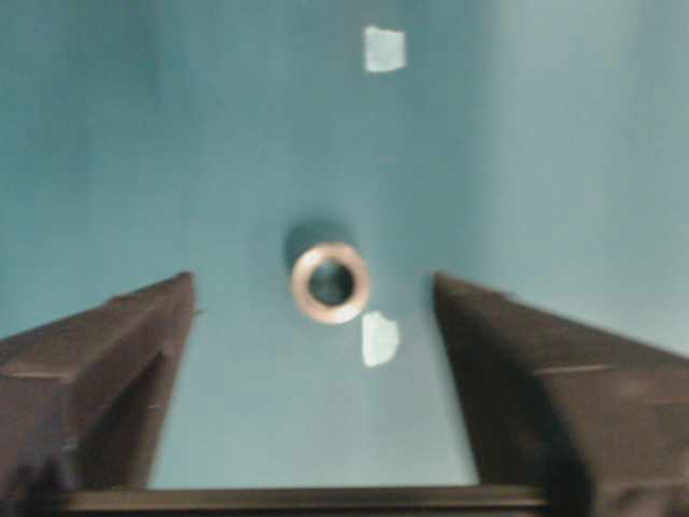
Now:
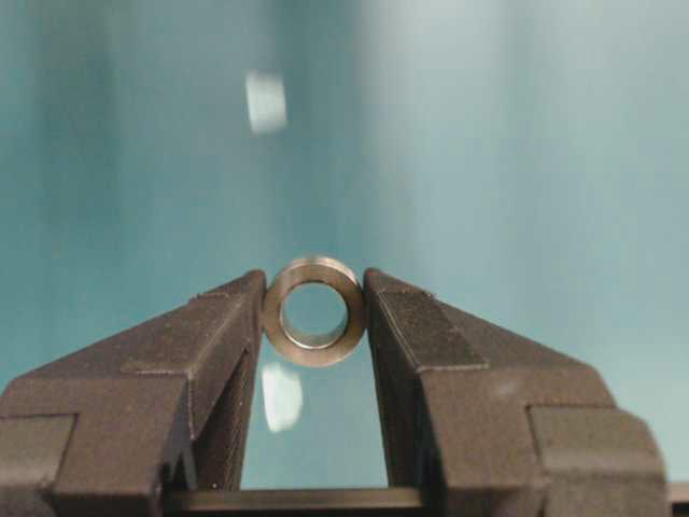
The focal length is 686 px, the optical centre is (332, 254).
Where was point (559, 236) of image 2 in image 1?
[667, 243]
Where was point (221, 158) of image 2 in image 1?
[322, 142]
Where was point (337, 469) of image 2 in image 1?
[421, 450]
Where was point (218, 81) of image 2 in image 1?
[320, 51]
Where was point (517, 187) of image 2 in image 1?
[632, 189]
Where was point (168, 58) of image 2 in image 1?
[266, 21]
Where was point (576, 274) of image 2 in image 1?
[678, 283]
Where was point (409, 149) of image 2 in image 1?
[524, 140]
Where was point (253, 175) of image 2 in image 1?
[356, 162]
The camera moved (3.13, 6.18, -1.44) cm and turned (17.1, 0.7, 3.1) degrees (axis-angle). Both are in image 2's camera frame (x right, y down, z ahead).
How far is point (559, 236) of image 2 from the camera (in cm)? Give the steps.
Match in image 1: (667, 243)
Lens distortion: small
Without the rotation = (667, 243) rotated by (-17.1, -0.7, -3.1) degrees = (673, 433)
Shift in y = 433 - 236 = 197 px
Pixels from centre = 433 - 254 = 179 px
Depth = (focal length * move down - pixels from centre * move ahead) / shift = (686 * 6.18 - 179 * (-1.44)) / 197 = (4239.48 - (-257.76)) / 197 = 4497.24 / 197 = 22.8 cm
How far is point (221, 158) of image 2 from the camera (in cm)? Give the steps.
Match in image 1: (322, 142)
Lens distortion: small
Without the rotation = (322, 142) rotated by (-17.1, -0.7, -3.1) degrees = (313, 349)
Shift in y = 349 - 158 = 191 px
Pixels from centre = 349 - 254 = 95 px
Depth = (focal length * move down - pixels from centre * move ahead) / shift = (686 * 6.18 - 95 * (-1.44)) / 191 = (4239.48 - (-136.8)) / 191 = 4376.28 / 191 = 22.9 cm
